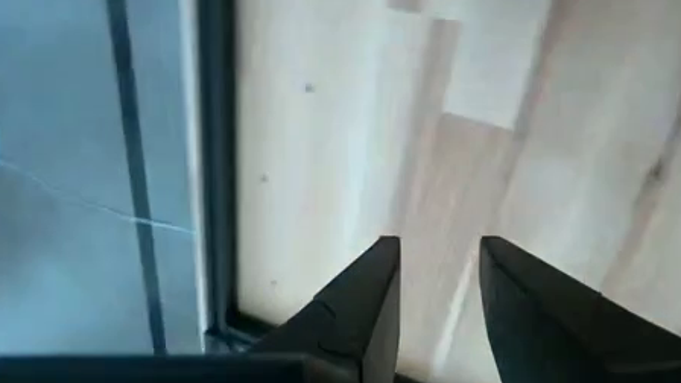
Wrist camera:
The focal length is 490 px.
the black frame rail near x=215, y=126 depth value ... 34.7 centimetres.
camera range to the spot at x=345, y=339 ... 6.2 centimetres.
the spot at x=405, y=184 camera distance ... 31.8 centimetres.
farther from viewpoint the spot at x=506, y=198 vs the spot at x=497, y=17 ... The spot at x=506, y=198.
